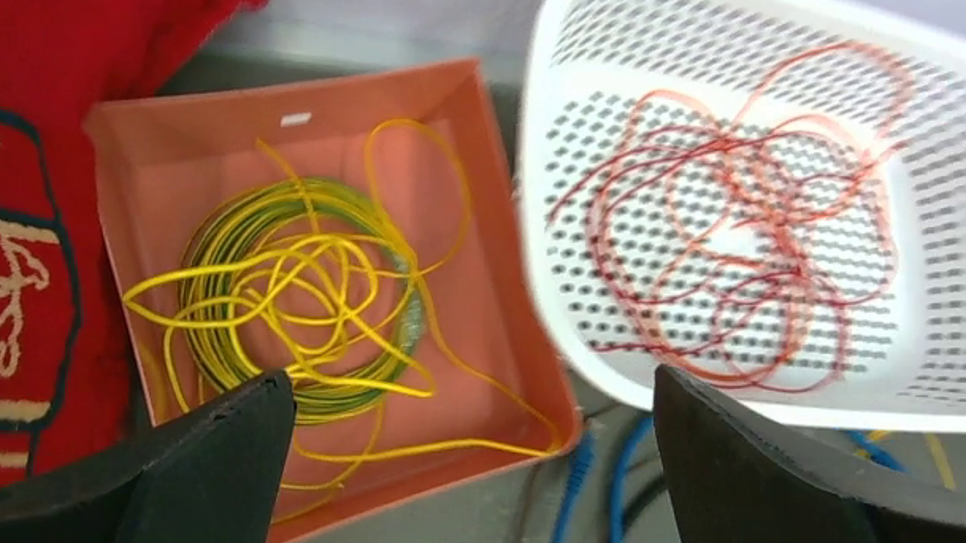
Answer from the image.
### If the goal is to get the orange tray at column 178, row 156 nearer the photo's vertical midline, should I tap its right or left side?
left

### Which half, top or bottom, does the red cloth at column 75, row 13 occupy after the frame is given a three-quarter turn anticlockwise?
top

